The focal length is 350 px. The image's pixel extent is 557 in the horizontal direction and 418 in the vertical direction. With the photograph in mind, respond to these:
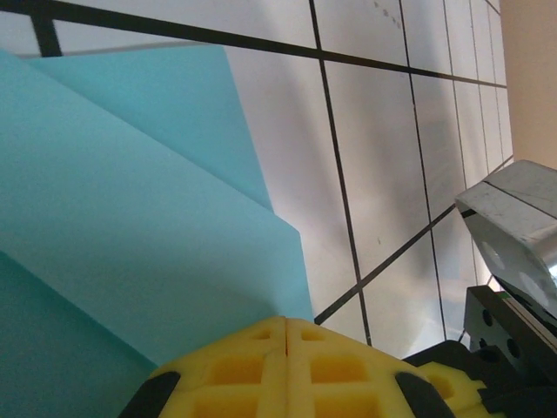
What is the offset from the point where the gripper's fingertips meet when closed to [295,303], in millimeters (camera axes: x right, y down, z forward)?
(4, -6, 10)

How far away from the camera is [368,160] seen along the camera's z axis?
0.17m

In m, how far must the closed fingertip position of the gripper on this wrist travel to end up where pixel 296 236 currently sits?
0.03

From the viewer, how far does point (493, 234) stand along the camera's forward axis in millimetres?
100

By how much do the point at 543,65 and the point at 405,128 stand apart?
1.557 ft

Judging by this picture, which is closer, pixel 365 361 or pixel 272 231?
pixel 365 361

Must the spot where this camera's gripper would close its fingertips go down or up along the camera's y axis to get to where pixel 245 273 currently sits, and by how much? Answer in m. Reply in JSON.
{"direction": "up", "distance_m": 0.018}

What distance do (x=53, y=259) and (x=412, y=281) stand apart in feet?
0.61

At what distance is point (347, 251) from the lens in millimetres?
148

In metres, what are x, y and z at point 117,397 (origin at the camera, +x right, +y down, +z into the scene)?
(-0.035, 0.040, 0.074)

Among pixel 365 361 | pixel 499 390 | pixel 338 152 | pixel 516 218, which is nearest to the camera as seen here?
pixel 365 361

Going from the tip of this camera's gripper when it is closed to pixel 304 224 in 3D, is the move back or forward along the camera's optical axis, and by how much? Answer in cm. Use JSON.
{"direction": "forward", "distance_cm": 3.2}

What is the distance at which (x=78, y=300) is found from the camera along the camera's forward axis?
0.06 metres

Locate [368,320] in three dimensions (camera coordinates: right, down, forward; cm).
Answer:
(4.2, 5.1, 15.9)

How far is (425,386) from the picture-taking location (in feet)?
0.20

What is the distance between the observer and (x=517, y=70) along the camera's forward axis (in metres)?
0.53

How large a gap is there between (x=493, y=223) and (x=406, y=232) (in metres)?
0.10

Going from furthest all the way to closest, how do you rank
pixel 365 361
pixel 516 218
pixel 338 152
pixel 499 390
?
pixel 338 152, pixel 499 390, pixel 516 218, pixel 365 361

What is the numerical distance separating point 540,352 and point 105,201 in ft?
0.46

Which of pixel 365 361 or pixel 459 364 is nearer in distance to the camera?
pixel 365 361

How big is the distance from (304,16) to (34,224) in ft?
0.39

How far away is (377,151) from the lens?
17.3cm

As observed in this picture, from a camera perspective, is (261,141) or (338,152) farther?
(338,152)

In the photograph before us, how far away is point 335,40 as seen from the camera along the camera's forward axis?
0.487 feet

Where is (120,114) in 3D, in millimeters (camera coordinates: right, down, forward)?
(-36, -22, 78)

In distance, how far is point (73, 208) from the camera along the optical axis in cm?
6.3

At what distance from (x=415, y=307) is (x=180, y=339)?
0.16 meters
